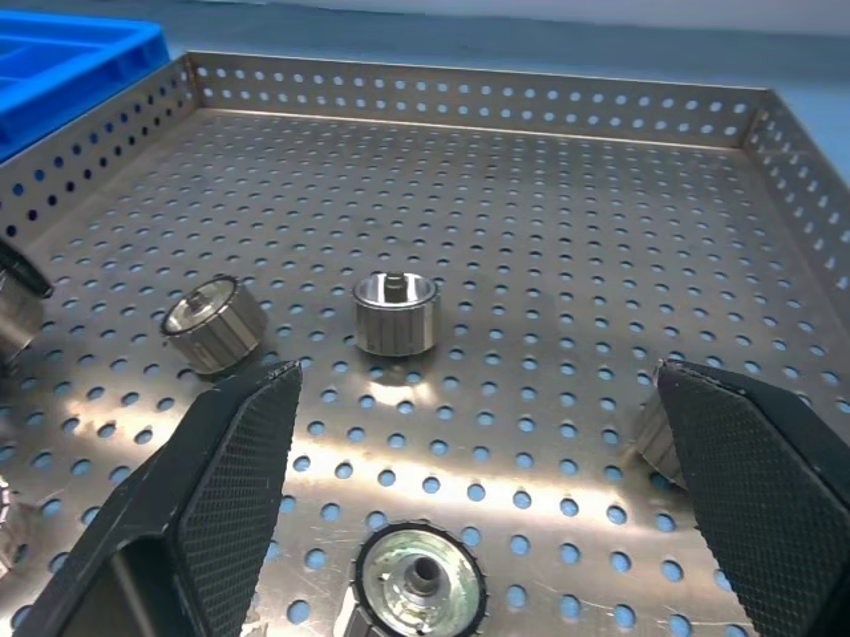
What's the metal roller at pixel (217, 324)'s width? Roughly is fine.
4 centimeters
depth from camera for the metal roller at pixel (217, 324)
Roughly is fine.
20 centimeters
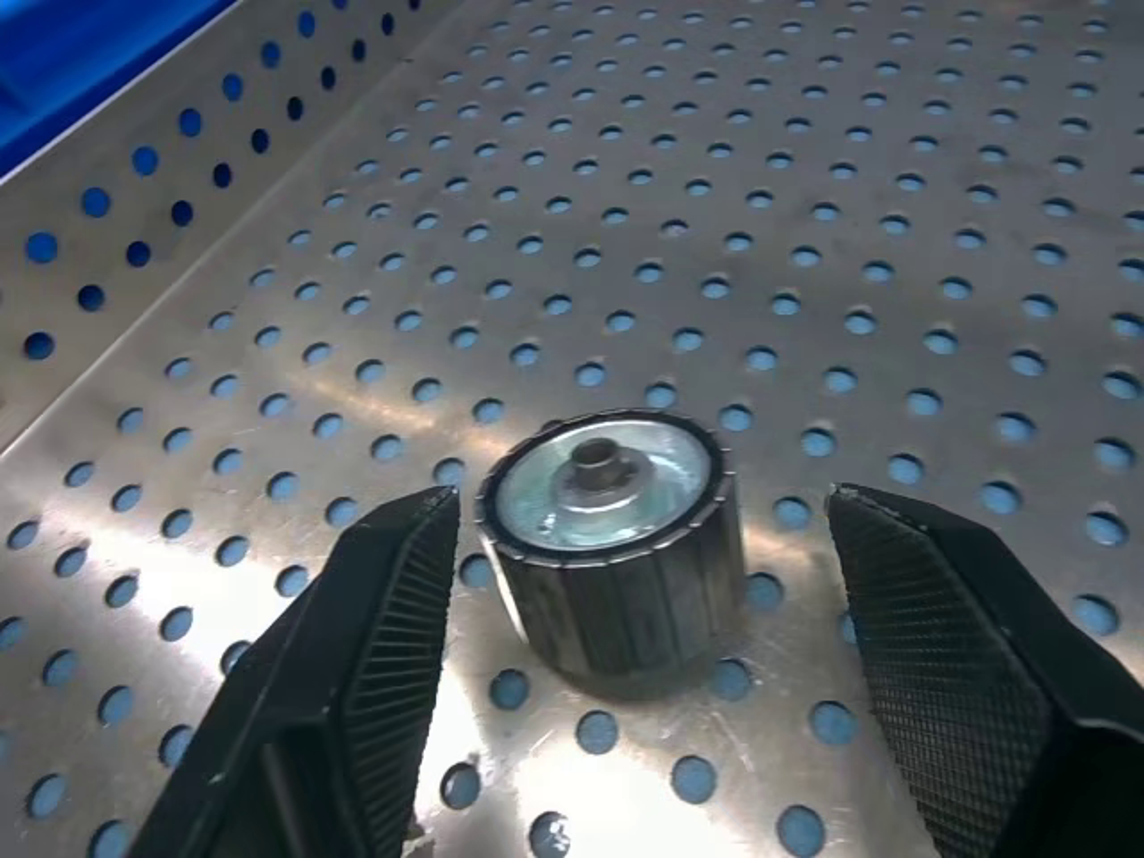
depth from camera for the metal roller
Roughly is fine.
10 centimeters
